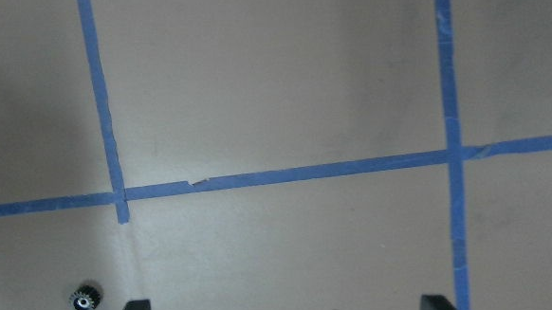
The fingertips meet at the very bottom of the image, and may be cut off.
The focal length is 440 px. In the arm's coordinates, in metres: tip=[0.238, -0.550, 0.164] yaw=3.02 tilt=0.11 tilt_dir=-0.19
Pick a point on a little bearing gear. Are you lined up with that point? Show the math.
Little bearing gear: pixel (84, 300)
Going straight down, the gripper lands at: (292, 202)
Gap right in the picture ≈ -0.168 m
Gap up in the picture ≈ -0.081 m
Picture right, in the arm's axes = (cos(yaw), sin(yaw)) = (cos(3.02), sin(3.02)) = (-0.993, 0.121)
Picture up, in the arm's axes = (-sin(yaw), cos(yaw)) = (-0.121, -0.993)
Move = gap right × picture right + gap up × picture up = -0.168 × (-0.993, 0.121) + (-0.081) × (-0.121, -0.993) = (0.177, 0.060) m
New position = tip + move = (0.238, -0.550) + (0.177, 0.060) = (0.415, -0.490) m
Distance to move = √(0.177² + 0.060²) = 0.187 m
Lined up (within 0.02 m)? 0.187 ≥ 0.02, so no
